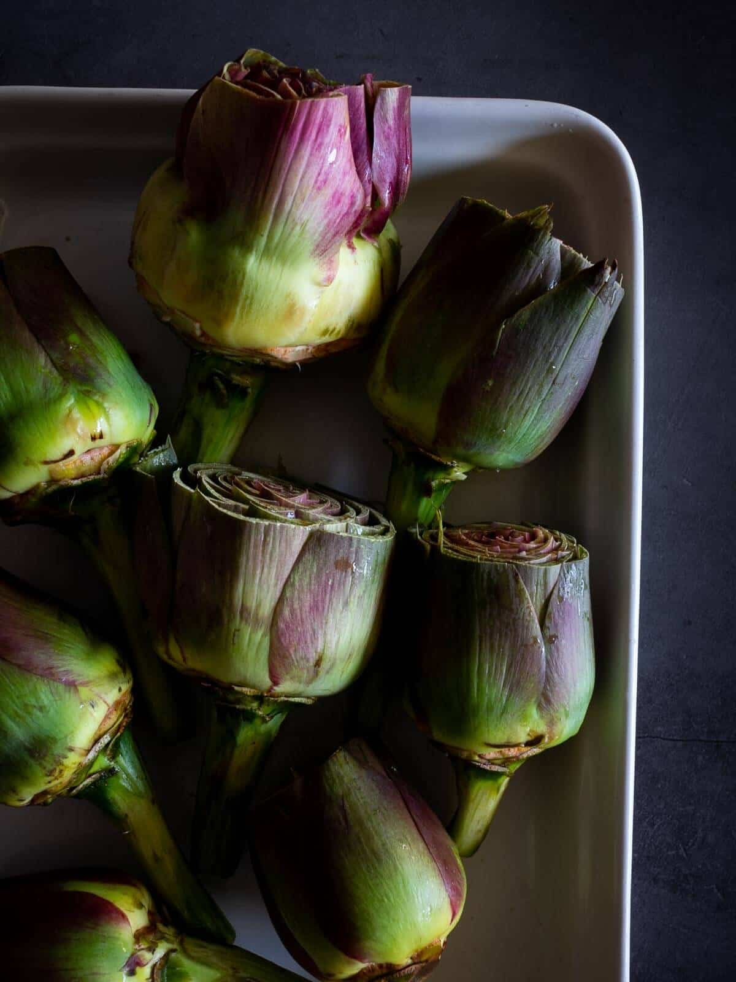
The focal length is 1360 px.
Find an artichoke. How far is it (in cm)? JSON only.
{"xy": [258, 615], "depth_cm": 38.4}
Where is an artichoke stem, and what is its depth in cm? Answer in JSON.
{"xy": [132, 618], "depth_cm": 43.2}
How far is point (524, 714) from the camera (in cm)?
40.4
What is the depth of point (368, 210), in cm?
40.5
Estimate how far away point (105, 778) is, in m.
0.420
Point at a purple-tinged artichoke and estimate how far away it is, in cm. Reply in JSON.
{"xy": [271, 232], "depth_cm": 38.8}
